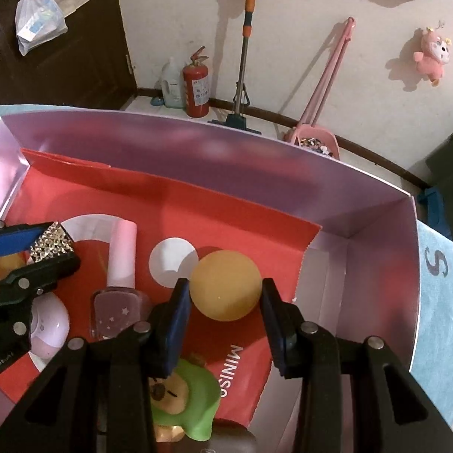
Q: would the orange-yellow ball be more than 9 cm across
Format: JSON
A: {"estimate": false}
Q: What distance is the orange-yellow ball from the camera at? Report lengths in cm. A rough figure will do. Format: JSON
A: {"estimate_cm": 11}
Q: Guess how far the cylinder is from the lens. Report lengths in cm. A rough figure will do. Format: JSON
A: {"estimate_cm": 12}
